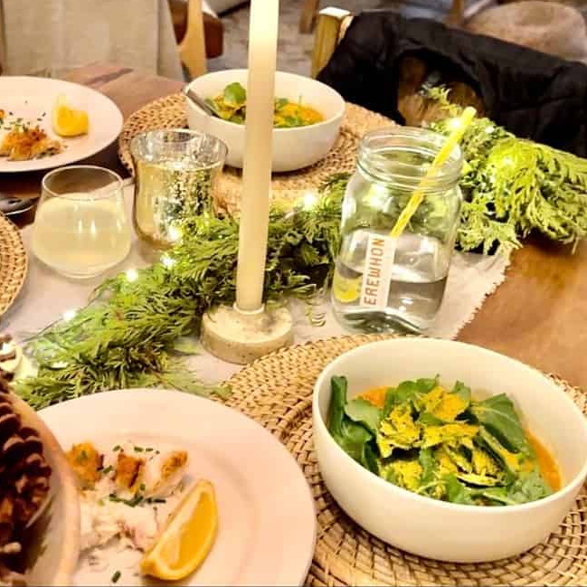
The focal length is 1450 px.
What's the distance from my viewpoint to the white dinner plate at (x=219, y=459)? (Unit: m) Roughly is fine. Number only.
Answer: 1.0
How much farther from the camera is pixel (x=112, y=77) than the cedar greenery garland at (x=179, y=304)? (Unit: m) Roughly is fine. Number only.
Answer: 0.6
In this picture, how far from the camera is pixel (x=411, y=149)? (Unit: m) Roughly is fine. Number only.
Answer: 1.2
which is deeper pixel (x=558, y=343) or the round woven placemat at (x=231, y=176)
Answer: round woven placemat at (x=231, y=176)
